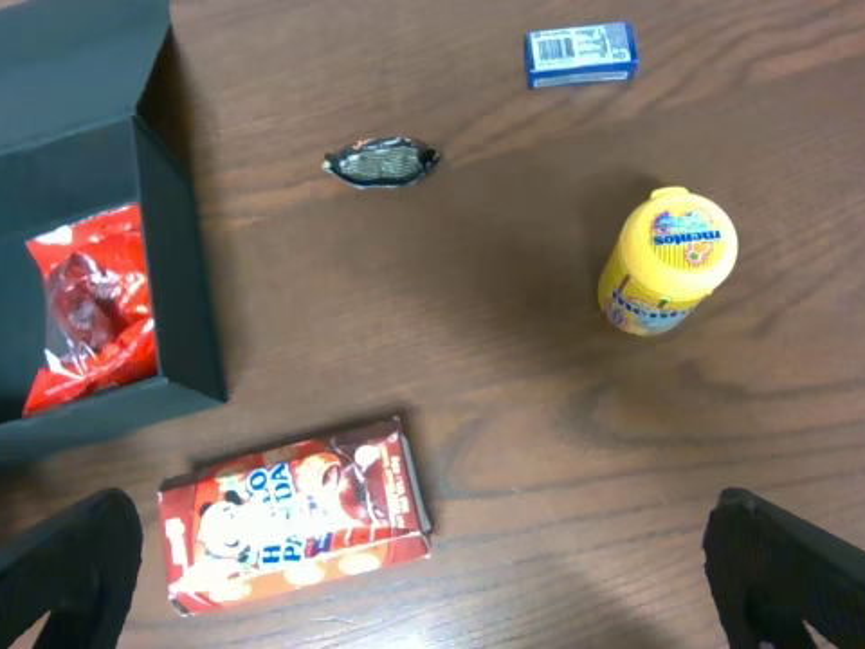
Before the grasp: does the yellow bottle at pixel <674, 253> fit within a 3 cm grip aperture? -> nope
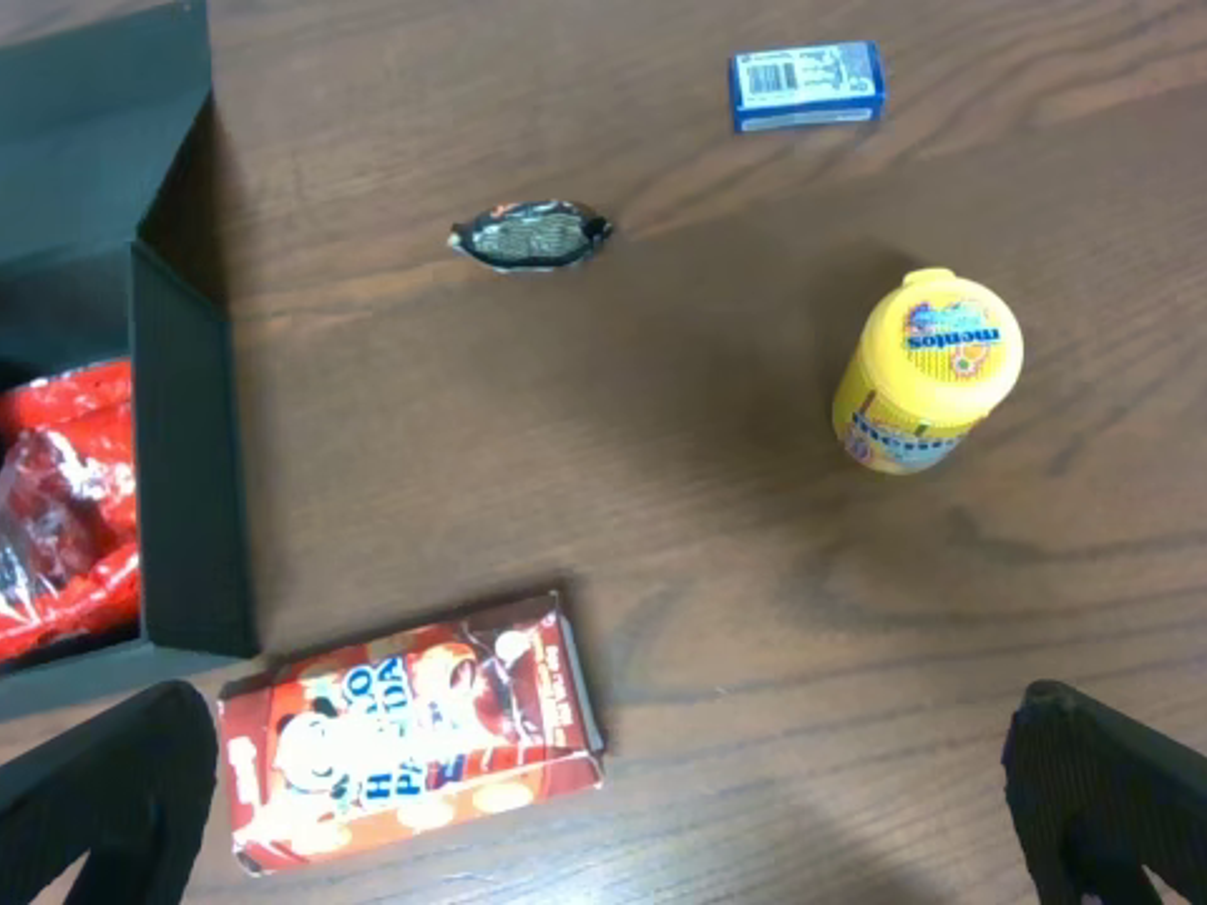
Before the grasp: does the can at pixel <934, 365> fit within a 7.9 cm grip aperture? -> yep
